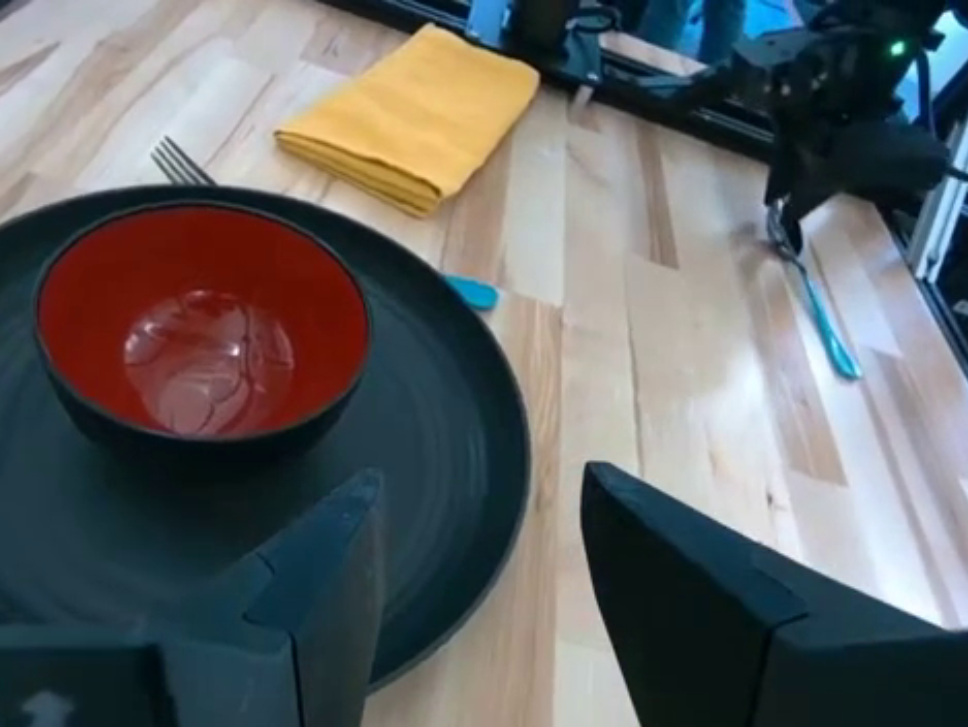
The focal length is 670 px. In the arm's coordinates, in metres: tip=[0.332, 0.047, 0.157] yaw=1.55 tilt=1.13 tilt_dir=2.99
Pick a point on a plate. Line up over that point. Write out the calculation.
Plate: at (473, 447)
Going straight down, the gripper lands: below the picture
Error right in the picture ≈ 0.052 m
Error up in the picture ≈ 0.123 m
Picture right, in the arm's axes = (cos(yaw), sin(yaw)) = (cos(1.55), sin(1.55)) = (0.021, 1.000)
Picture up, in the arm's axes = (-sin(yaw), cos(yaw)) = (-1.000, 0.021)
Move = error right × picture right + error up × picture up = 0.052 × (0.021, 1.000) + 0.123 × (-1.000, 0.021) = (-0.122, 0.055) m
Goal = tip + move = (0.332, 0.047) + (-0.122, 0.055) = (0.210, 0.102) m
Distance to move = √((-0.122)² + 0.055²) = 0.134 m
Lined up before moving (within 0.02 m)? 0.134 ≥ 0.02, so no
